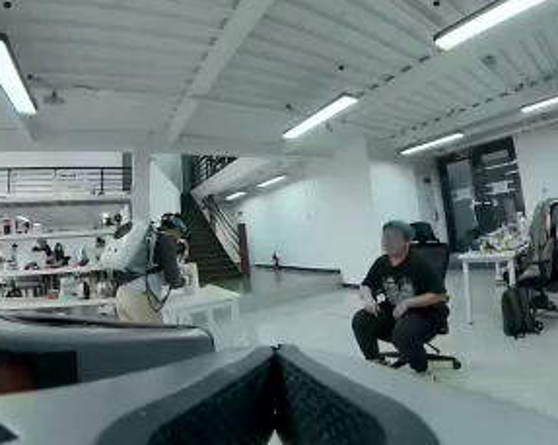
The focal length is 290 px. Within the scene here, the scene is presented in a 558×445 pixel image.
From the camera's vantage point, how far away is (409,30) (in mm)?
2125

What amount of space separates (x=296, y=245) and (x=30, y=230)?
15.416 feet

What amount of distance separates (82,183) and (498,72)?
5167 millimetres

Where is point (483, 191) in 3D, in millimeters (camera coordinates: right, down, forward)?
(3583, -514, 4506)

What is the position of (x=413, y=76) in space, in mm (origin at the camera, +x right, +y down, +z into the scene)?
(1447, -1561, 2771)

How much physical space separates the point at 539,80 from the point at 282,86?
347.1 cm

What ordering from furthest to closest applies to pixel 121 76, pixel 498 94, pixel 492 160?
pixel 492 160 → pixel 498 94 → pixel 121 76

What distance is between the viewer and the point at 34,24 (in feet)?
4.858

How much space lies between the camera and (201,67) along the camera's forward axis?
2445mm

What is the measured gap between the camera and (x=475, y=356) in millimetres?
2011

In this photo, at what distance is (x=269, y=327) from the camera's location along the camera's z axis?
3.661 m

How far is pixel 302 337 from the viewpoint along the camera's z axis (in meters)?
3.186

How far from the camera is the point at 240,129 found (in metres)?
4.189

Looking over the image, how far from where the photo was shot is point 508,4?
4.138ft

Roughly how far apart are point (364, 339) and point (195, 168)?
5090mm

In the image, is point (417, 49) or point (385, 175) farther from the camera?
point (385, 175)

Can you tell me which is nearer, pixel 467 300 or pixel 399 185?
pixel 467 300

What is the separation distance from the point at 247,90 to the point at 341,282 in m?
3.922

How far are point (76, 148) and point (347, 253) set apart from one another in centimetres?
465.9

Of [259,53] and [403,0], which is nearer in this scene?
[403,0]

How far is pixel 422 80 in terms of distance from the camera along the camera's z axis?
2707 millimetres

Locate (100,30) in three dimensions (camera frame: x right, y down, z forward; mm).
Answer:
(-1364, -1440, 1759)

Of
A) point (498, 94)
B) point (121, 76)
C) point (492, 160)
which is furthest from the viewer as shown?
point (492, 160)
